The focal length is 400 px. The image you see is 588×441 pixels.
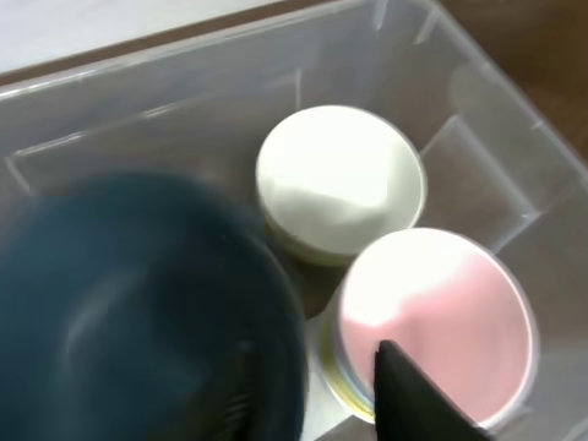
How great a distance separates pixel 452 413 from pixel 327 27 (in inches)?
9.96

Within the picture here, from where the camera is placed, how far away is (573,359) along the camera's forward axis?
0.768ft

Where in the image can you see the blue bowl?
[108, 320]

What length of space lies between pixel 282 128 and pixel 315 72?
0.047 m

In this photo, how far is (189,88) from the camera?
9.65 inches

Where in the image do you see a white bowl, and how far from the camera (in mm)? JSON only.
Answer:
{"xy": [338, 178], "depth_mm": 281}

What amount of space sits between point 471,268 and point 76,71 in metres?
0.217

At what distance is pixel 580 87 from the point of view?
0.465m

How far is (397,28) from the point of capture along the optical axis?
28.5 centimetres

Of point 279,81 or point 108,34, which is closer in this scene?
point 279,81

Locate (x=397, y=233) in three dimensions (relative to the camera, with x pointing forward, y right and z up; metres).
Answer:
(0.161, 0.042, -0.005)

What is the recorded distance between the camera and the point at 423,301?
7.78 inches

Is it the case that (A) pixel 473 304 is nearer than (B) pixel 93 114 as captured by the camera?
Yes

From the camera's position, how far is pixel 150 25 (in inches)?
15.97

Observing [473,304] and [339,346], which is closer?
[339,346]

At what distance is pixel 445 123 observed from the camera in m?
0.286

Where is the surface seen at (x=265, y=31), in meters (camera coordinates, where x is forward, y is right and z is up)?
(0.240, -0.017, 0.114)

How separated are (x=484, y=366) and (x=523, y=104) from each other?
0.163 metres

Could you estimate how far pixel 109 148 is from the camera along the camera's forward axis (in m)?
0.252
